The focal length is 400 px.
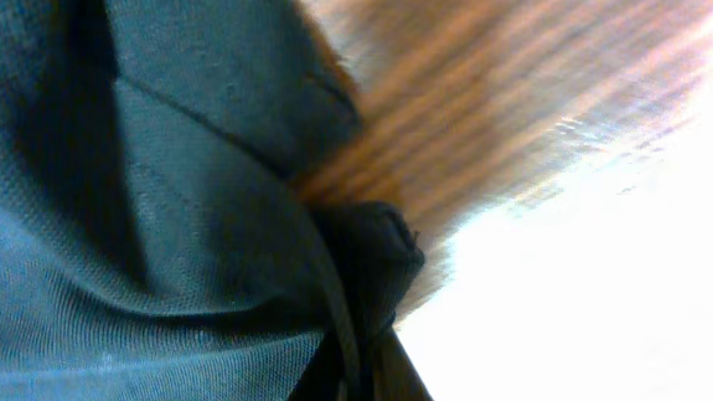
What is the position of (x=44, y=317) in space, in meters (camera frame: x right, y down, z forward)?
(-0.080, 0.030, 0.104)

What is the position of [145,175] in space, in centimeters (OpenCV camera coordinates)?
(-4.6, -0.5, 8.8)

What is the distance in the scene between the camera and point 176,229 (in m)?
0.091

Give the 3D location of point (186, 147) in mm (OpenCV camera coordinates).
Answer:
(-36, -11, 84)

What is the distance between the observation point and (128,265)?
0.311 ft

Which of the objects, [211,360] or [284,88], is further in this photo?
[211,360]

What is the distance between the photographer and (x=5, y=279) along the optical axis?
10.0cm

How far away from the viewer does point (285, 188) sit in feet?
0.291

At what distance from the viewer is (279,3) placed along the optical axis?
7.3 centimetres

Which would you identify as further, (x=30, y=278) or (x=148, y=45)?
(x=30, y=278)

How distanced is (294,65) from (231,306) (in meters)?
0.057

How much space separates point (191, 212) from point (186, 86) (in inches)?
1.08

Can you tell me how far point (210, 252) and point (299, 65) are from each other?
4.6 cm

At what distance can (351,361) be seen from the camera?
80mm

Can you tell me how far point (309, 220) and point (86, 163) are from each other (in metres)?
0.050

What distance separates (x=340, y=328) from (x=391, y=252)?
0.020m

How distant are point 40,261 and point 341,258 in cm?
7.2

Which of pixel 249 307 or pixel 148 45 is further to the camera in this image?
pixel 249 307

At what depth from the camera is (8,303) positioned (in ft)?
0.340

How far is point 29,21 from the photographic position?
7.4cm

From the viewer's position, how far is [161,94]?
81 mm
